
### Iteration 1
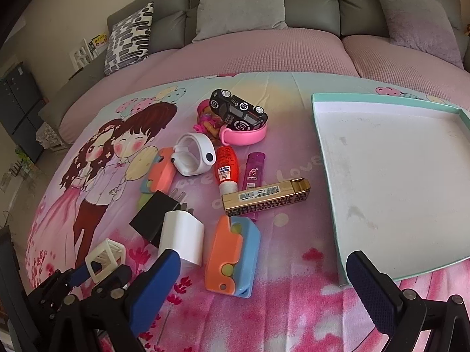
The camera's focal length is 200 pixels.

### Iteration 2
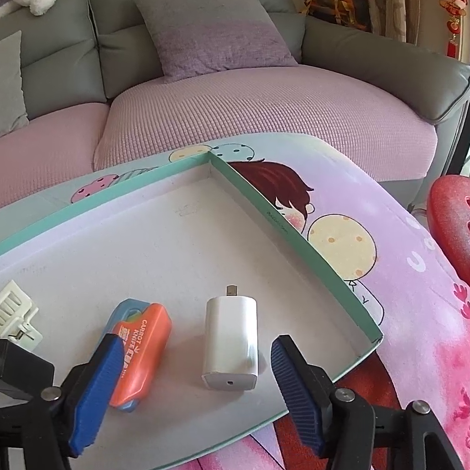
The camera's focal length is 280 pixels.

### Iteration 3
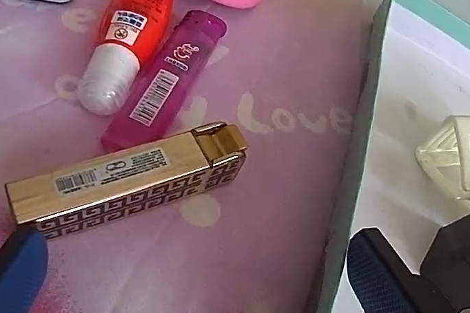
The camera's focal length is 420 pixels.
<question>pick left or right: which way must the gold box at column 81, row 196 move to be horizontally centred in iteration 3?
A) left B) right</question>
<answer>B</answer>
